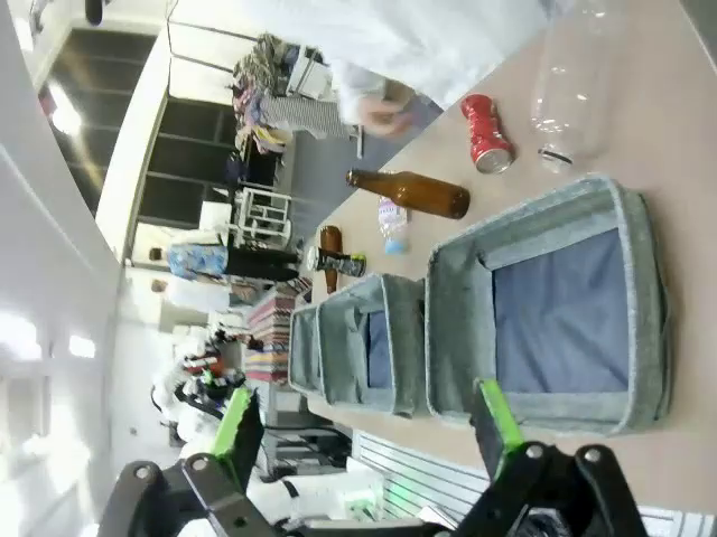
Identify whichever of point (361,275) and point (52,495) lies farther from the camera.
Point (52,495) lies farther out.
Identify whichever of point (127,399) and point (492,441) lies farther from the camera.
Point (127,399) lies farther out.
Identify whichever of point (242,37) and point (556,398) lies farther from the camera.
Point (242,37) lies farther out.
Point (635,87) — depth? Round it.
Looks like 33 centimeters.
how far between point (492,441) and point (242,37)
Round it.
That's roughly 581 centimeters.
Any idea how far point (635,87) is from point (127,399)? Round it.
I'd say 612 centimeters.
